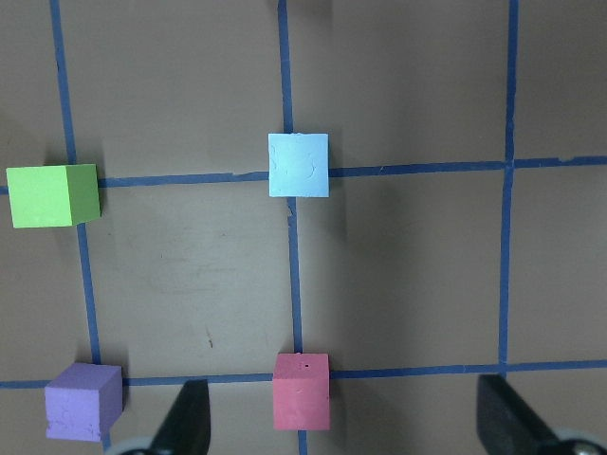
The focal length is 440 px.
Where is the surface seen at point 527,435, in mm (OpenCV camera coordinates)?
(56, 53, 112)

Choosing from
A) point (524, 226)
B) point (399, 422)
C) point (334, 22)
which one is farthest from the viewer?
point (399, 422)

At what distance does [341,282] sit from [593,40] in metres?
0.38

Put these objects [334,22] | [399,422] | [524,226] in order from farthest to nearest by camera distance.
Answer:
1. [399,422]
2. [524,226]
3. [334,22]

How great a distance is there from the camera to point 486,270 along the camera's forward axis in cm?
50.3

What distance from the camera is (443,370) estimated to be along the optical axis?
523 millimetres

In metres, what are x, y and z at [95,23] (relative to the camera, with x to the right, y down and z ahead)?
(-0.227, -0.218, 0.468)

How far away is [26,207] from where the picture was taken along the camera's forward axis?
43.9 cm

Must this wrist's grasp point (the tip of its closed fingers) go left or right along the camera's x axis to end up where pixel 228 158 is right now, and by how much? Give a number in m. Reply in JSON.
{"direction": "left", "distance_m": 0.101}

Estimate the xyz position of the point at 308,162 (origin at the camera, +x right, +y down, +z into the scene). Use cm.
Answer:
(0.1, -6.5, 44.2)

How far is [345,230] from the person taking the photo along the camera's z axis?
1.638ft

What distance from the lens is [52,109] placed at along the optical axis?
0.48 meters

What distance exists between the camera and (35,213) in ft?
1.44

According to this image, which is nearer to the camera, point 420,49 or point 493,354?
point 420,49

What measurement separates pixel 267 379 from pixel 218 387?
0.200ft

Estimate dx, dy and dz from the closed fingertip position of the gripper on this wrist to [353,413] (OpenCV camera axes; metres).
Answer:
(0.044, 0.169, 0.373)

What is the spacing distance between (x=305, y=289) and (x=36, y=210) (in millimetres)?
293

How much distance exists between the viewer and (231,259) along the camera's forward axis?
0.51 m

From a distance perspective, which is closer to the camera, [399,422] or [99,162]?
[99,162]

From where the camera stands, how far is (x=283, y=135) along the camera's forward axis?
0.44m

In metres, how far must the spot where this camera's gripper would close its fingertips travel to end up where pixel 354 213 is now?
0.35

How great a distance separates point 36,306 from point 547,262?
599 millimetres

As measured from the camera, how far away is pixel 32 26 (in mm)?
469

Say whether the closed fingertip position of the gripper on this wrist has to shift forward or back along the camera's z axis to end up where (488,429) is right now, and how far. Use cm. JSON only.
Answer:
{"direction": "back", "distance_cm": 2.4}

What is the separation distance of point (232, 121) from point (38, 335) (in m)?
0.35

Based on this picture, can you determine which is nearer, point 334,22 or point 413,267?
point 334,22

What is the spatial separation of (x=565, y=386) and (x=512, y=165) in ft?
0.90
